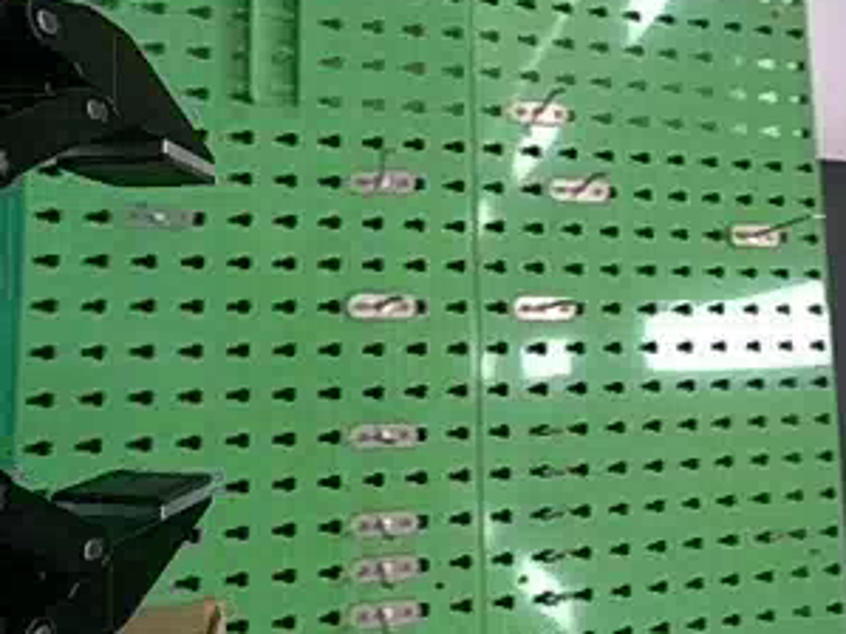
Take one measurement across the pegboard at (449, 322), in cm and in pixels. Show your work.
Actual size ≈ 109.7 cm
Opposite edges: (21, 322), (827, 322)
Size in the image = 827 - 21 = 806 px
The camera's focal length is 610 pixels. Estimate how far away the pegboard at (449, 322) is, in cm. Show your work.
Distance = focal length · actual size / size in the image = 610 · 109.7 / 806 = 83.0 cm
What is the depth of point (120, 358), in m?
0.735
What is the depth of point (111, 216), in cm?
75.1
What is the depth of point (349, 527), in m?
0.769
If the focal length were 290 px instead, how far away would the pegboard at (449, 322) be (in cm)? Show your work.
Distance = focal length · actual size / size in the image = 290 · 109.7 / 806 = 39.5 cm
